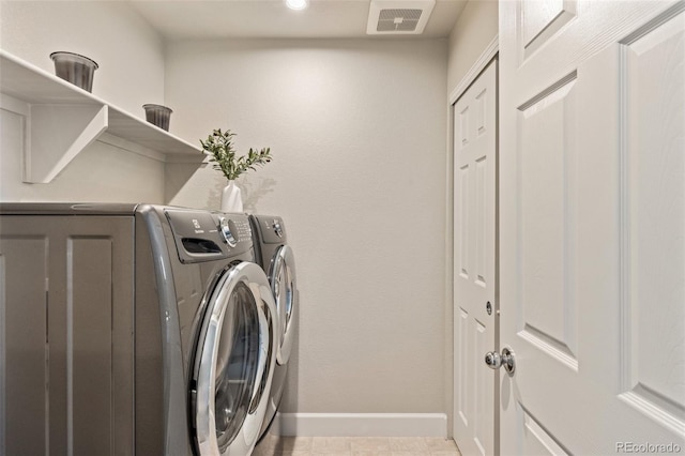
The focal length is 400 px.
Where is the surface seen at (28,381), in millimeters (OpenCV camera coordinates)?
(-707, 346, 910)

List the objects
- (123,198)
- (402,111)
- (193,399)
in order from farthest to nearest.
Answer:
(402,111), (123,198), (193,399)

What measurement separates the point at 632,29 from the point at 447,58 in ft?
6.36

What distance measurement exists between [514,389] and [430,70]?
6.46 feet

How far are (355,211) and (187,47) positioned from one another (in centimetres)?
141

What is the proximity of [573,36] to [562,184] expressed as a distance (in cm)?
27

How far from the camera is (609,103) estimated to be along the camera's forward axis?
645mm

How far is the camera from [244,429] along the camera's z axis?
47.6 inches

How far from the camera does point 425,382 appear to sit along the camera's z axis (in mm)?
2432

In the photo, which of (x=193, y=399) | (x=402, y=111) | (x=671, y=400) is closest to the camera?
(x=671, y=400)

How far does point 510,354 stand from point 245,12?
6.68ft

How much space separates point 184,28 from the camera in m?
2.29

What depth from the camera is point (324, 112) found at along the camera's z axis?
2.43m

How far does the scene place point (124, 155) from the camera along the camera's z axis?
1998 mm

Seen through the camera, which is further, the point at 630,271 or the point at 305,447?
the point at 305,447

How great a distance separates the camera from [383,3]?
1.93m

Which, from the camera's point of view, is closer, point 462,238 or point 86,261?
point 86,261

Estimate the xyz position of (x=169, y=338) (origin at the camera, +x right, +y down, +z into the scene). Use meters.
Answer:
(-0.37, 0.23, 0.86)

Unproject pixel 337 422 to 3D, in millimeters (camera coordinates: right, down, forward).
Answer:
(-29, 1159, 2412)

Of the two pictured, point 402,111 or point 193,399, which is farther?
point 402,111

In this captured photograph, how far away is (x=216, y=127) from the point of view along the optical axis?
2.44 meters

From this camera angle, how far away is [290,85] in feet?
7.96

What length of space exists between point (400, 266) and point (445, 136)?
0.82 m
